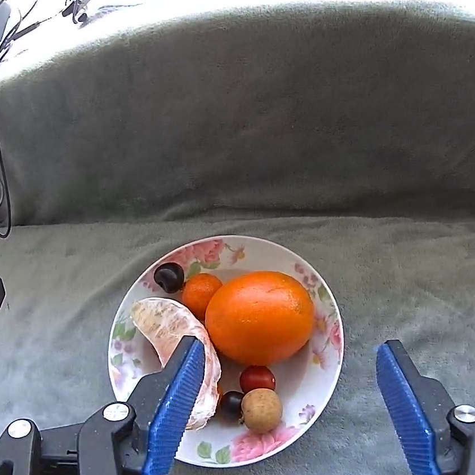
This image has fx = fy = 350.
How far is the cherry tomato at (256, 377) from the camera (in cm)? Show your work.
Physical size ≈ 2.5 cm
Endpoints: (239, 380), (274, 376)
Size in the image = sqrt((274 - 239)^2 + (380 - 376)^2) = 35 px
Depth = focal length * physical size / size in the image = 350 * 2.5 / 35 = 25.0 cm
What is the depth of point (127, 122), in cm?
26.1
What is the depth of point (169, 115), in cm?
25.6
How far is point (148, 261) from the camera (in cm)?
30.9
